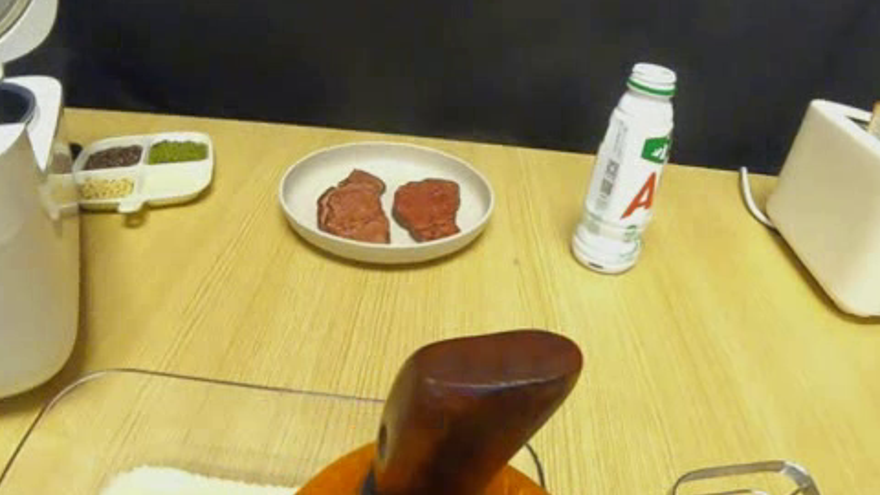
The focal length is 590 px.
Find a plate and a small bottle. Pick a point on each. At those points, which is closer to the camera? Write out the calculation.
Plate: pixel (402, 164), depth: about 64.1 cm
Small bottle: pixel (629, 158), depth: about 44.2 cm
Compare the depths: 44.2 < 64.1
Closer to the camera: small bottle
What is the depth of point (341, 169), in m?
0.627
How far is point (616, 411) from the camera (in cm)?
34.6
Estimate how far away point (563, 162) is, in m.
0.711
